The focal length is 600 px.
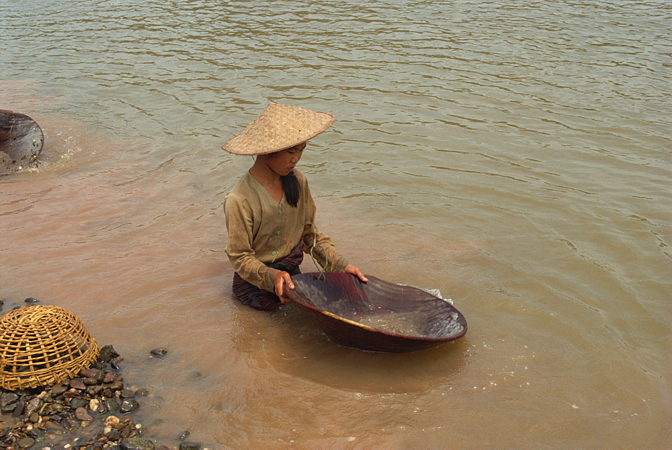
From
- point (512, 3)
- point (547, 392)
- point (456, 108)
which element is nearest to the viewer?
point (547, 392)

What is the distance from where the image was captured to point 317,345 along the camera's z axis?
3.57 meters

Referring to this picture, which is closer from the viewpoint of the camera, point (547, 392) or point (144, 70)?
point (547, 392)

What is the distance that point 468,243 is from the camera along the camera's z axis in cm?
479

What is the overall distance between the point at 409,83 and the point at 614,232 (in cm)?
415

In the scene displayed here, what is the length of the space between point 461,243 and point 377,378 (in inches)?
72.2

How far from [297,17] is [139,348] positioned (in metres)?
9.53

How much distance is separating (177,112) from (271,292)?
4.76 m

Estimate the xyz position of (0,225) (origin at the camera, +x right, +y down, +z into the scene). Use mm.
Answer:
(-2832, 6, 5090)

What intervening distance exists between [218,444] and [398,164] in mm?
3914

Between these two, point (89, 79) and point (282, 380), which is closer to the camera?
point (282, 380)

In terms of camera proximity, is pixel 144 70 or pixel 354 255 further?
pixel 144 70

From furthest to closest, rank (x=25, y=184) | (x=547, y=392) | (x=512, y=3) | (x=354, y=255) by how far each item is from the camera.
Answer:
(x=512, y=3) > (x=25, y=184) > (x=354, y=255) > (x=547, y=392)

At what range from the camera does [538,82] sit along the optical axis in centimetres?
802

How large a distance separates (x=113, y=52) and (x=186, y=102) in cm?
334

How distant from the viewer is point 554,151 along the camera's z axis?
6184mm

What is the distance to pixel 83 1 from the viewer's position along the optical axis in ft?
46.3

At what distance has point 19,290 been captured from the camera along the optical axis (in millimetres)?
4070

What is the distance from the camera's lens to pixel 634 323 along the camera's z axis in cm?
379

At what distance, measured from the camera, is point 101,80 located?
9.26 m

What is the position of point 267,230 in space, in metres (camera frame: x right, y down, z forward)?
(-0.41, 0.03, 3.60)

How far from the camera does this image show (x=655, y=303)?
156 inches

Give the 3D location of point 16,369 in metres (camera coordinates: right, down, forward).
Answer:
(-1.57, 0.71, 2.96)
